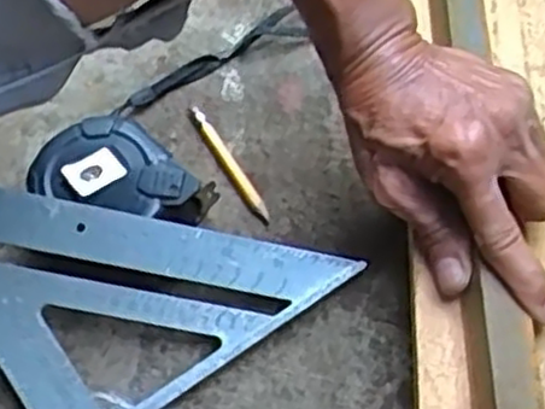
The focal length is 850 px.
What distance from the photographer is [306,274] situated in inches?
17.99

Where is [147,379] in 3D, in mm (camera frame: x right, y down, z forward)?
(-64, 91, 451)

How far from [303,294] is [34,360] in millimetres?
138

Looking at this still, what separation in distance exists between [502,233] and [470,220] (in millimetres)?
16

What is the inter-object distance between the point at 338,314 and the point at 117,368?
0.120m

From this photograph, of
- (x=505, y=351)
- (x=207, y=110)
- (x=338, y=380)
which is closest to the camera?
(x=505, y=351)

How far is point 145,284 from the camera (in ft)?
1.467

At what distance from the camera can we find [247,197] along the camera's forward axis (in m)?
0.493

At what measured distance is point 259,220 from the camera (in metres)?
0.486

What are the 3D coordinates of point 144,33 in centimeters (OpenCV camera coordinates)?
(-4.4, -6.0, 29.9)

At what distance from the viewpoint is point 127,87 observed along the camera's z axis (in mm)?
539

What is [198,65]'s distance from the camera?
54.1 centimetres

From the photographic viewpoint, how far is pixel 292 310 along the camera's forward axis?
45.0cm

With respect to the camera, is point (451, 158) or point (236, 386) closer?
point (451, 158)

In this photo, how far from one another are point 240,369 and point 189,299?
46mm

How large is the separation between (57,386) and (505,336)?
219mm

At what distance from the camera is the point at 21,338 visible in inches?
17.07

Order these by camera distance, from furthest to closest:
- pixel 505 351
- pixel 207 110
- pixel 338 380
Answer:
pixel 207 110 → pixel 338 380 → pixel 505 351

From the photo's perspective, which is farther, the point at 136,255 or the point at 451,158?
the point at 136,255

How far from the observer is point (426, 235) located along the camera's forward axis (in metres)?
0.415

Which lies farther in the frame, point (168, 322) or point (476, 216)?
point (168, 322)

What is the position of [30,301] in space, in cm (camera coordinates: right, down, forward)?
(-12.0, 4.8, 43.8)

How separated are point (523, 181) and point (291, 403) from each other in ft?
0.532
